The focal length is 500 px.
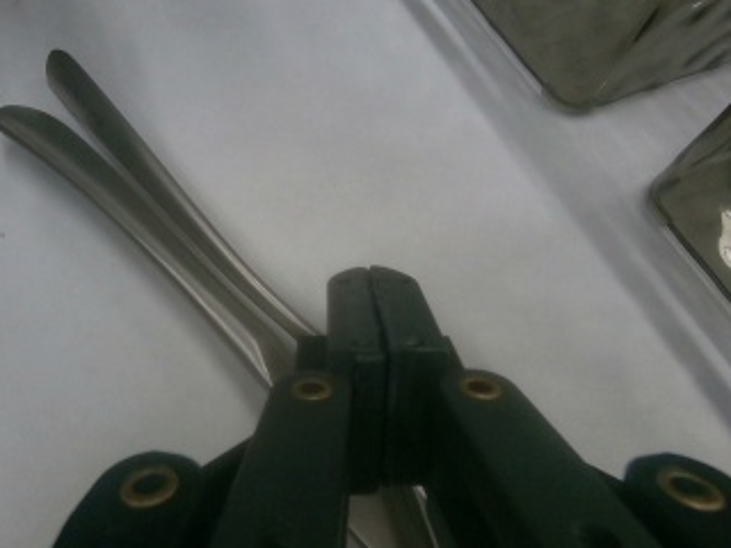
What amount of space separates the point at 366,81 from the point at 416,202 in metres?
0.051

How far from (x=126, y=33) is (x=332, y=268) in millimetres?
117

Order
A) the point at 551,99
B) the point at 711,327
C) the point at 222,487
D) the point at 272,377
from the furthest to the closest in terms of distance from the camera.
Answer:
1. the point at 551,99
2. the point at 711,327
3. the point at 272,377
4. the point at 222,487

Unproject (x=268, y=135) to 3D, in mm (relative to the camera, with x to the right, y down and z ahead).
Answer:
(-31, -44, 155)

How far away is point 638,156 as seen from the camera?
6.61 inches

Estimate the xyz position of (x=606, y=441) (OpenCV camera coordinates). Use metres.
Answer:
(0.058, 0.041, 0.125)

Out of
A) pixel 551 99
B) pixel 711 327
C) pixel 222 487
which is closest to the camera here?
pixel 222 487

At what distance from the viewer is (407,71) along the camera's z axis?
174mm

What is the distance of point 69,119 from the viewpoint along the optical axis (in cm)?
14.9

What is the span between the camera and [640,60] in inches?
6.21

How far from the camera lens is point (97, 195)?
131 millimetres

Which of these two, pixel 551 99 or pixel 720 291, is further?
pixel 551 99

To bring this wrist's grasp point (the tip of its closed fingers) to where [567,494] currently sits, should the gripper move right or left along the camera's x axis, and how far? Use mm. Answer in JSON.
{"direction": "right", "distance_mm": 22}

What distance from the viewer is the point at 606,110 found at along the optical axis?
0.175m

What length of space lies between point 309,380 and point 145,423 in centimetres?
6.4

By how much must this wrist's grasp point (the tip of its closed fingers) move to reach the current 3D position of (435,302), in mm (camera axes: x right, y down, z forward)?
(19, 1, 24)

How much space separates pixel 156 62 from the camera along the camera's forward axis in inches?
6.45

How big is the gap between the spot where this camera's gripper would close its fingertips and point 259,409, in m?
0.036

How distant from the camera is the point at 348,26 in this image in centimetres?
18.1

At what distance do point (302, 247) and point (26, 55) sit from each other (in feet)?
0.394

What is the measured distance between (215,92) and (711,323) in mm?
162

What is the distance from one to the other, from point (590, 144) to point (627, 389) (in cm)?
8.0

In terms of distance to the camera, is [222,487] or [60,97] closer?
[222,487]

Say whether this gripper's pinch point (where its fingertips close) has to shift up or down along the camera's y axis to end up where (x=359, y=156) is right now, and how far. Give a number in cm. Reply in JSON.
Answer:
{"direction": "up", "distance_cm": 4.3}

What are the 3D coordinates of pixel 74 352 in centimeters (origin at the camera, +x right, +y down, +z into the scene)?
(-7.3, 2.0, 11.8)

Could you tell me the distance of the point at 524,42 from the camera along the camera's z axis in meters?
0.173

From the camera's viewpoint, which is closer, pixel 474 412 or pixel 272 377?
pixel 474 412
